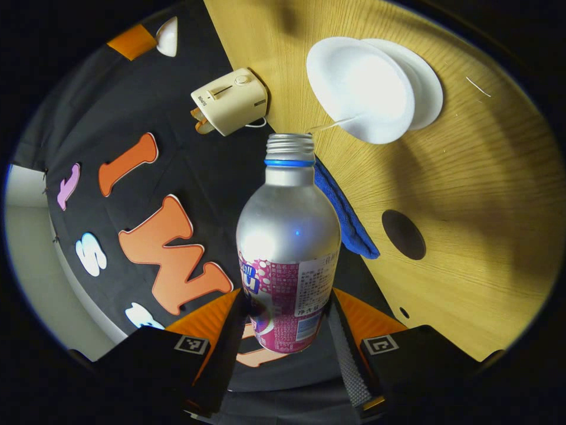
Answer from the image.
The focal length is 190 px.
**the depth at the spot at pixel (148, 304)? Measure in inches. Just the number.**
20.4

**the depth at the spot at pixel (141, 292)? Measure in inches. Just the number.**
20.4

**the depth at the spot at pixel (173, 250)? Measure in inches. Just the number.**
21.0

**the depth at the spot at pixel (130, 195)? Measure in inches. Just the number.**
20.4

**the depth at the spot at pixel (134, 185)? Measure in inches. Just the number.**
20.3

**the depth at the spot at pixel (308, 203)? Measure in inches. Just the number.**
3.8

